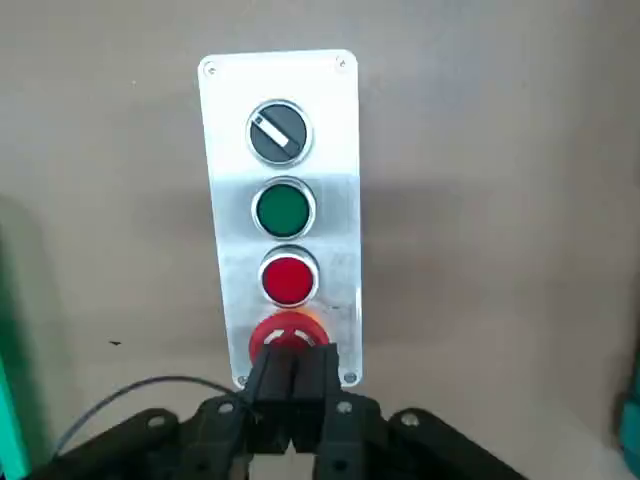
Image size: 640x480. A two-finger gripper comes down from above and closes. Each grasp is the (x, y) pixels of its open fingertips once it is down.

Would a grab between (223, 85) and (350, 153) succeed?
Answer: Yes

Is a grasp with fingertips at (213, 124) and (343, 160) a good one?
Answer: Yes

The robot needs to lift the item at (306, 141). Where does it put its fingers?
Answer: [[228, 124], [332, 144]]

